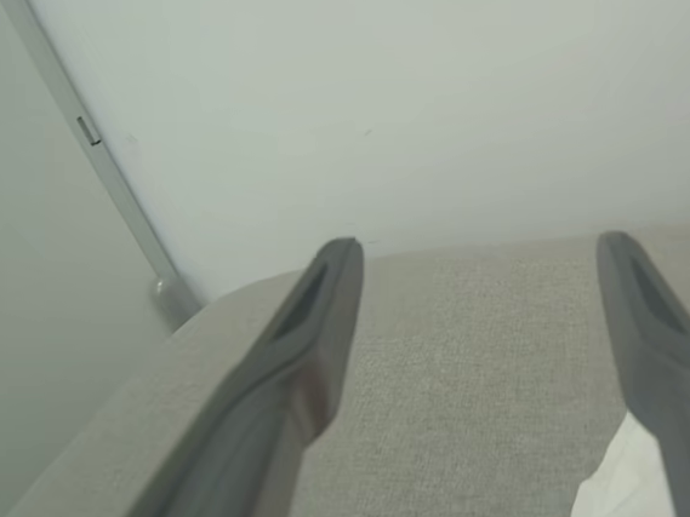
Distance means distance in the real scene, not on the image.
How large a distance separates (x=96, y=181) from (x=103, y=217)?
45 millimetres

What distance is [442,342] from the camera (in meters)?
0.367

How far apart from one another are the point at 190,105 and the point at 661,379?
0.733 m

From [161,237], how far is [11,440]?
0.955 ft

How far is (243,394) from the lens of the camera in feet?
0.272

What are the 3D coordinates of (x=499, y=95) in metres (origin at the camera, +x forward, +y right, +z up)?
(0.582, 0.154, 0.168)

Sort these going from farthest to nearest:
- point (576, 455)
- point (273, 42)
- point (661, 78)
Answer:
point (273, 42), point (661, 78), point (576, 455)

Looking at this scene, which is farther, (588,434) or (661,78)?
(661,78)

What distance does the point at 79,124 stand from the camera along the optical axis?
799 millimetres

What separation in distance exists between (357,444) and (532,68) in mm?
406

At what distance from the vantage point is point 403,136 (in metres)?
0.654

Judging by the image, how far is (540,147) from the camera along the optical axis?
592 mm

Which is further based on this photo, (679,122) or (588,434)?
(679,122)

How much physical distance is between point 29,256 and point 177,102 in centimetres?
22.8

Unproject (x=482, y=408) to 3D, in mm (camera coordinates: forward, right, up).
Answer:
(303, 70, -78)

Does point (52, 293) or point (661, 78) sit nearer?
point (661, 78)

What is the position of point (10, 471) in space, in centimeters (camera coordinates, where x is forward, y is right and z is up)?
(71.1, -32.9, -21.4)

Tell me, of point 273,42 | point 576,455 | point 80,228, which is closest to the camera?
point 576,455

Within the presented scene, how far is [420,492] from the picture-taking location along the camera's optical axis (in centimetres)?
27.7

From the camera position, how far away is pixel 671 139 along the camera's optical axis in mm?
527

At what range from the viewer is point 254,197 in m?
0.788

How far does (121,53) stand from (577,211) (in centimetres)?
54.9

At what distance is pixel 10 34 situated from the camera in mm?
727
